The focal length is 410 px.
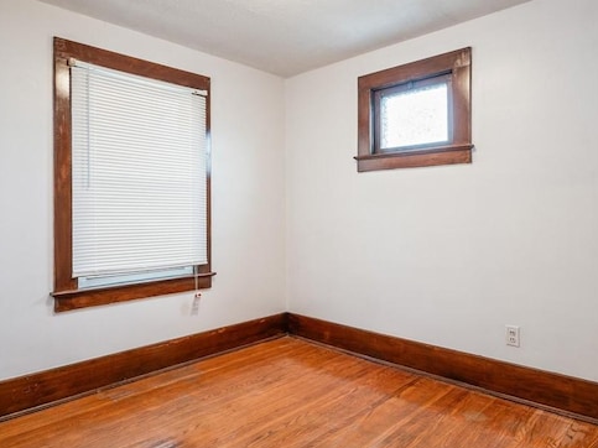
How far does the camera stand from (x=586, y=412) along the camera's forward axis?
7.20ft

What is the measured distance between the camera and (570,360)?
2.28 m

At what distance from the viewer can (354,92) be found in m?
3.31

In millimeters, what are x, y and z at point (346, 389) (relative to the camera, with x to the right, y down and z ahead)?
(308, 1073, 2644)

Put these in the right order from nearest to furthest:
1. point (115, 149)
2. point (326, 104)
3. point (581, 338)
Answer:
point (581, 338) → point (115, 149) → point (326, 104)

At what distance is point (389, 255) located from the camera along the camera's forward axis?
3111mm

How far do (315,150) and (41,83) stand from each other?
2054 mm

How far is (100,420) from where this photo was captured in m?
2.27

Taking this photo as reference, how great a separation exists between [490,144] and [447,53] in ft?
2.31

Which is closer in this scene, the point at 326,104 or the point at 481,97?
the point at 481,97

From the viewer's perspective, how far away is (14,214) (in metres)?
2.37

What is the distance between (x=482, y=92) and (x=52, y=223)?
2.80 meters

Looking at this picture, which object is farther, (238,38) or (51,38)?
(238,38)

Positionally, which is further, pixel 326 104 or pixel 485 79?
pixel 326 104

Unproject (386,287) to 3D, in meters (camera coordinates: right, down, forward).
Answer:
(0.68, 0.49, 3.13)

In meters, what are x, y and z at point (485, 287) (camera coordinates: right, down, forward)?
(1.21, 0.41, 2.60)

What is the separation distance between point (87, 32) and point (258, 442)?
8.66 feet

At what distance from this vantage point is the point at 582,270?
7.34 ft

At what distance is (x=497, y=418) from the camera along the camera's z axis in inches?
87.5

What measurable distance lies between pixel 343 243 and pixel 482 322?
4.08 feet

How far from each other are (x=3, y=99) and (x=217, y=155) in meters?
1.43

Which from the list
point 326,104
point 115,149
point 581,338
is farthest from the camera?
point 326,104

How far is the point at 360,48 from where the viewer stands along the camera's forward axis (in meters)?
3.14
